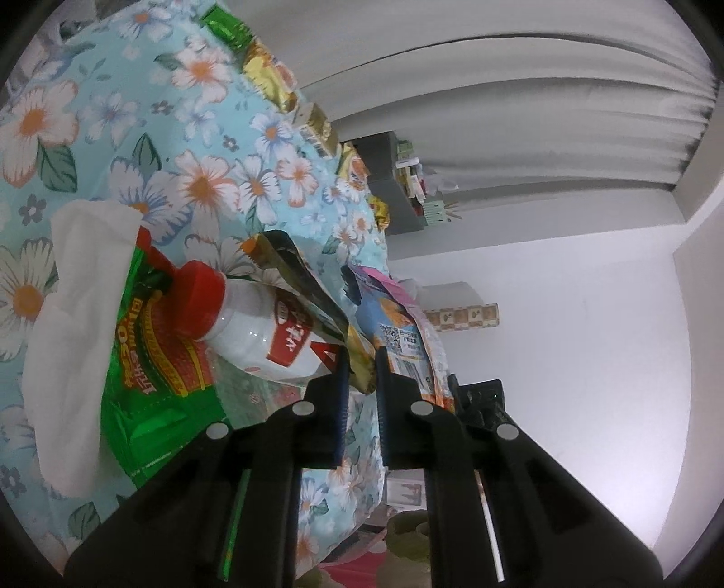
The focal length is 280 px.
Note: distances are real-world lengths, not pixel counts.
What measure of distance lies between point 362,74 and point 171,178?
98.8 cm

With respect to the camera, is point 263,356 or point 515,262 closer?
point 263,356

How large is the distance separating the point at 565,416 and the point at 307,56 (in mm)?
2546

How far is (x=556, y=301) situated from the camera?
5.700 feet

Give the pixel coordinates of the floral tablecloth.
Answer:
(204,190)

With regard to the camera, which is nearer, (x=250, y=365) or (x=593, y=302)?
(x=250, y=365)

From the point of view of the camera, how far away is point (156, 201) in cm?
13.1

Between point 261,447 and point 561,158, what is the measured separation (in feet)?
5.838

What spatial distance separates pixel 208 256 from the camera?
173 mm

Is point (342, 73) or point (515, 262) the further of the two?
point (515, 262)

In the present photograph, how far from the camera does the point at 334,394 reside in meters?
0.089

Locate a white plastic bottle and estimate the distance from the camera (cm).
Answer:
[267, 333], 14.5 cm

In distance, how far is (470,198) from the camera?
1.627 metres

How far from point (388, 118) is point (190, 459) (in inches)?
48.37

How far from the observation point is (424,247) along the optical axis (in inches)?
65.64

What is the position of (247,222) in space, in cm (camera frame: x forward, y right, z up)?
(21.3, -9.7, 5.6)

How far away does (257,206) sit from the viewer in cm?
22.3

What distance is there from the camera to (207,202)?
170 millimetres

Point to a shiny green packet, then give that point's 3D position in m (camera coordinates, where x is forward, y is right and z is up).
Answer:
(154, 371), at (0.109, -0.108, -0.042)

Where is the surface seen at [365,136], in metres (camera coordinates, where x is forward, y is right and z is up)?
(1.202, 0.009, 0.737)
